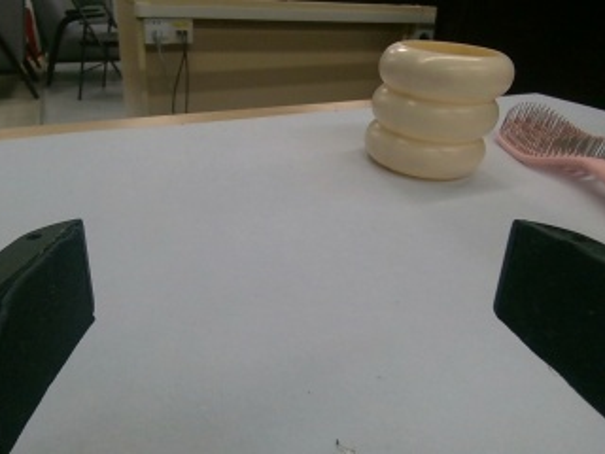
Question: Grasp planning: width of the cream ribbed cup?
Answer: Somewhere near 10.1cm.

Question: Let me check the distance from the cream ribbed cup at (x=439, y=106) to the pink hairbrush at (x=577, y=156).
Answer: It comes to 15.5cm.

